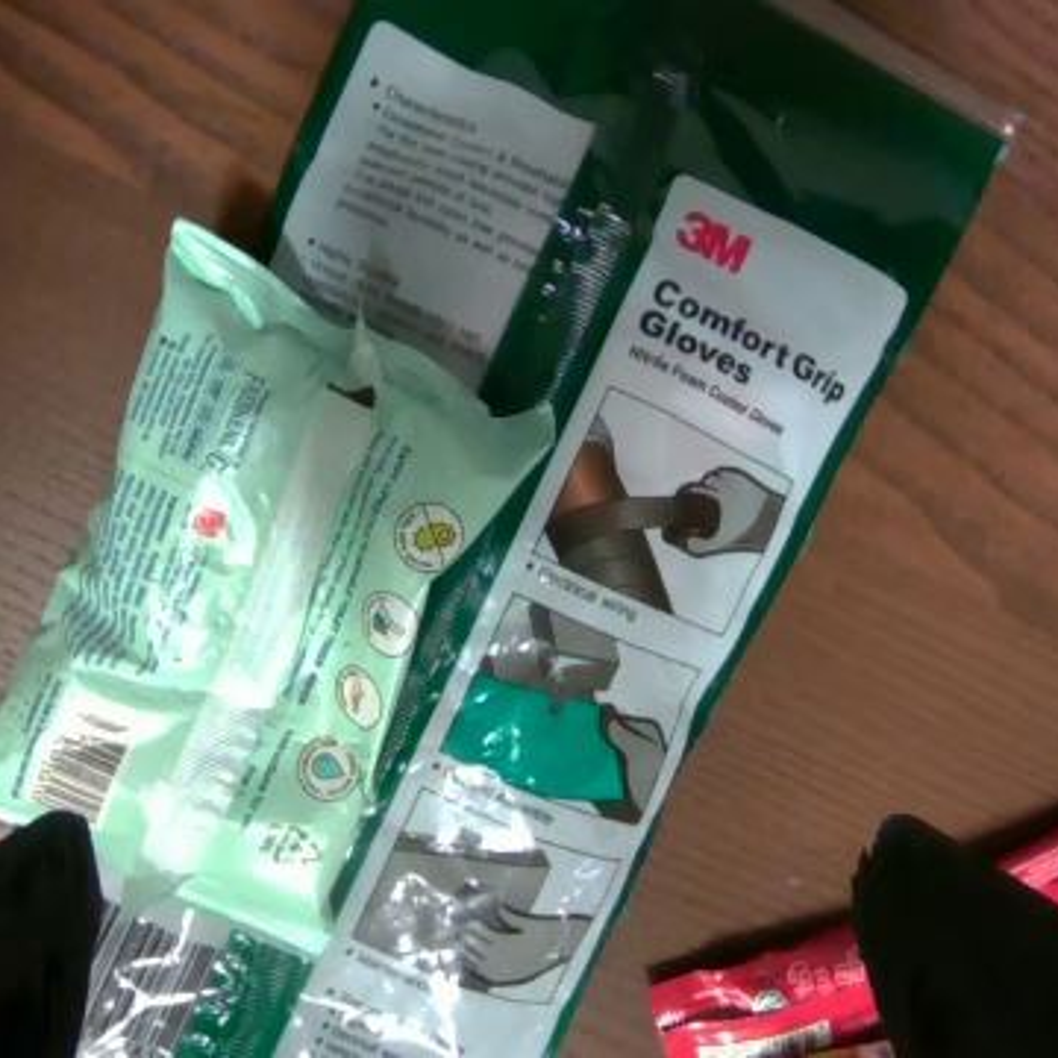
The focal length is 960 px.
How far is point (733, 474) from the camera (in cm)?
20.9
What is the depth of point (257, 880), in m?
0.20
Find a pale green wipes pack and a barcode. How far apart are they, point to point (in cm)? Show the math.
Pale green wipes pack: pixel (318, 474), depth ≈ 17.5 cm
Barcode: pixel (89, 745), depth ≈ 18.6 cm
Gap in the image plane ≈ 7.0 cm
Depth gap = 18.6 - 17.5 = 1.1 cm
Total distance = √(gap in the image plane² + depth gap²) = √(7.0² + 1.1²) = 7.1 cm
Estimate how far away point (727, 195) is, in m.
0.20
